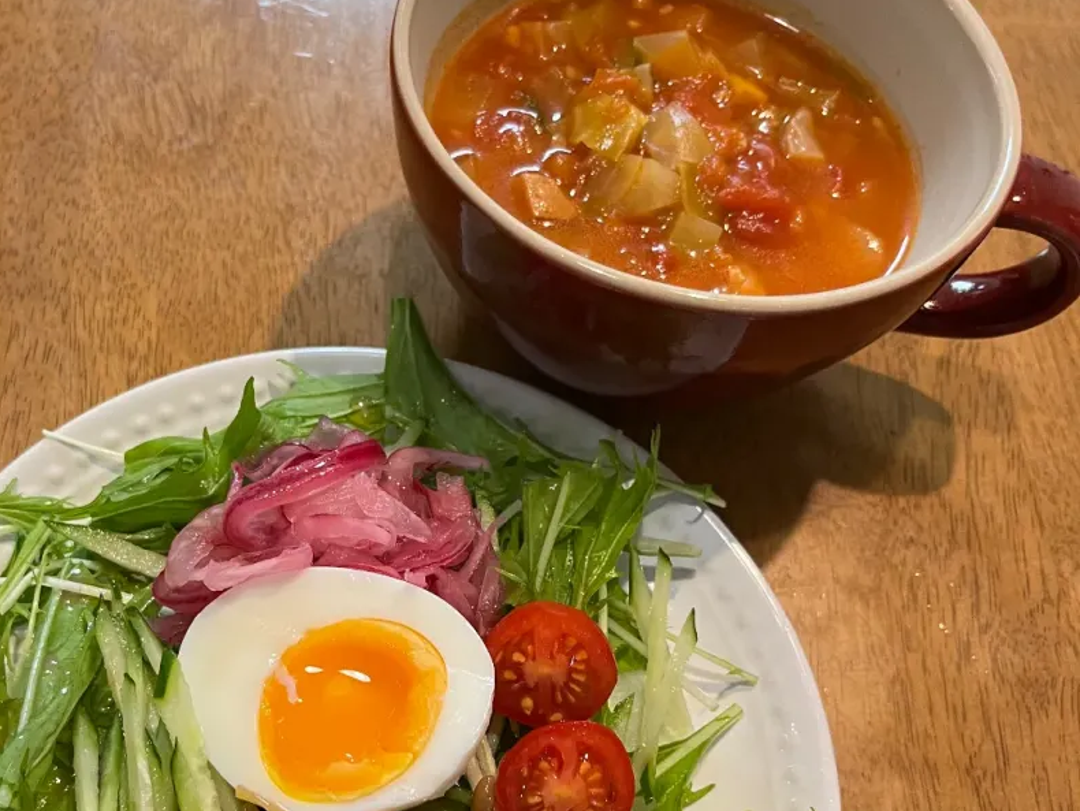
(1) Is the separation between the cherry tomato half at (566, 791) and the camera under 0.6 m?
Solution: yes
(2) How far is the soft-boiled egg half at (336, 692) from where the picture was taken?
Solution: 0.320 m
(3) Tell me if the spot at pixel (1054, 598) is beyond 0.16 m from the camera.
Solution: yes
